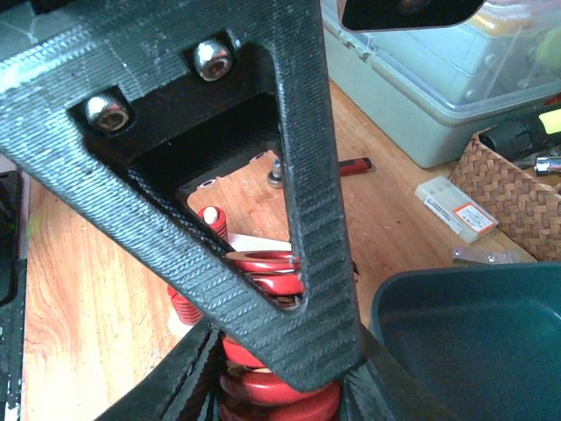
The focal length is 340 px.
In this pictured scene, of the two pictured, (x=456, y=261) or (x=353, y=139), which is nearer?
(x=456, y=261)

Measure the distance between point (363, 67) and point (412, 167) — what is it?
0.572 ft

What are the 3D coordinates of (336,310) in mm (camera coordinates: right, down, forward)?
(11, 19, 64)

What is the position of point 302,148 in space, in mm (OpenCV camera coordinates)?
(4, -11, 61)

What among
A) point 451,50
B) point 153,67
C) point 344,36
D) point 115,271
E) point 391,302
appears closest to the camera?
point 153,67

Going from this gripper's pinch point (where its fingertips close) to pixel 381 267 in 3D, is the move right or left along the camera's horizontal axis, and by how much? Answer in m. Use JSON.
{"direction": "right", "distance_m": 0.120}

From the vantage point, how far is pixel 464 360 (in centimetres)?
32.7

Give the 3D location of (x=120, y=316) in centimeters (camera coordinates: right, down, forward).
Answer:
(-15.8, 10.8, 34.1)

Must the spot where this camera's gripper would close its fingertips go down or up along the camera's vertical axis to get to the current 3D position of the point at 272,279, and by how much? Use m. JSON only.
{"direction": "up", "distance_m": 0.019}

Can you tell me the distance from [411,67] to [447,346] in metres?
0.350

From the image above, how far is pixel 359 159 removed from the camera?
1.603 feet

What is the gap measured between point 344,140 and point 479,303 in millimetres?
297

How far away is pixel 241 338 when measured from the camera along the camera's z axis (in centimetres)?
6.2

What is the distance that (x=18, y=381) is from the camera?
0.299 meters

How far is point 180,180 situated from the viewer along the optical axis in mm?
102

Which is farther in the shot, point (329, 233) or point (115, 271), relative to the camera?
point (115, 271)

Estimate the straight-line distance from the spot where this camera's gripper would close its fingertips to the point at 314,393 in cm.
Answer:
2.5

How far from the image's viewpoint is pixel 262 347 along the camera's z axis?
62 mm

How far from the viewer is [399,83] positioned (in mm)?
463

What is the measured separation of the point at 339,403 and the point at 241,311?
0.038 m

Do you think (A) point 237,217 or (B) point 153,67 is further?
(A) point 237,217

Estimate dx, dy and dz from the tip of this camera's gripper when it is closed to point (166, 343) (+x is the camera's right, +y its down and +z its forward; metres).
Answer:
(-0.108, 0.097, 0.230)

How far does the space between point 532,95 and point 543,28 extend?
9.5cm

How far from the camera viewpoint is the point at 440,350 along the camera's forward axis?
0.332 meters

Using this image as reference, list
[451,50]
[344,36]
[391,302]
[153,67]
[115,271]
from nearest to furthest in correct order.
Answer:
1. [153,67]
2. [391,302]
3. [115,271]
4. [451,50]
5. [344,36]

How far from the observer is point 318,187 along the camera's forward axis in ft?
0.203

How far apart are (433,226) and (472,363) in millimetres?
169
